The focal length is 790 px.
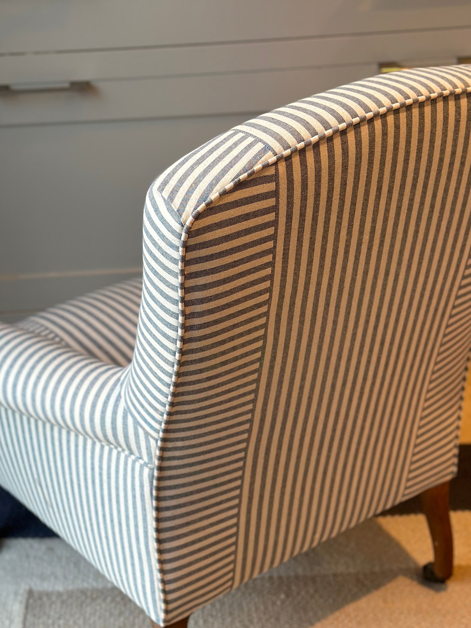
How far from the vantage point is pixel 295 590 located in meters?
1.30

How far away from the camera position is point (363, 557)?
1367mm

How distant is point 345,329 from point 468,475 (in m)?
0.87

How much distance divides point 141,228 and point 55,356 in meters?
0.84

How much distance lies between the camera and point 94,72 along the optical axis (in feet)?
5.03

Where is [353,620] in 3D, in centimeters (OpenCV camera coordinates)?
(19, 49, 125)

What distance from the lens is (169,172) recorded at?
25.3 inches

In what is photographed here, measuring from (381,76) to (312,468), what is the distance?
0.48m

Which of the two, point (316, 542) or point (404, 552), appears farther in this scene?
point (404, 552)

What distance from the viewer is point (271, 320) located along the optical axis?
28.6 inches

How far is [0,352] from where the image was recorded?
0.99 metres

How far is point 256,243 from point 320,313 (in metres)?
0.15

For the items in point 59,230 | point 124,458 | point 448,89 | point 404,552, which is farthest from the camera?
point 59,230

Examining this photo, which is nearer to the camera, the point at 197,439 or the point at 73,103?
the point at 197,439

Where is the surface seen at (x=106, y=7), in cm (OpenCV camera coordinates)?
(-23, -56, 147)

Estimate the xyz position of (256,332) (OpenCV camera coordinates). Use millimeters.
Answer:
(19, 17, 726)

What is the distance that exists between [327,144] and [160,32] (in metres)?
0.97

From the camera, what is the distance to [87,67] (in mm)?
1528

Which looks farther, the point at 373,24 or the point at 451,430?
the point at 373,24

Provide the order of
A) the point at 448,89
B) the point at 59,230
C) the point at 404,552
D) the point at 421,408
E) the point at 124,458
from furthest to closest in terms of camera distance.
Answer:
the point at 59,230 > the point at 404,552 > the point at 421,408 > the point at 124,458 > the point at 448,89

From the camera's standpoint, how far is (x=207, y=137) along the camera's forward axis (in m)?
1.63

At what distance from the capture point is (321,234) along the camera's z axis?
69cm
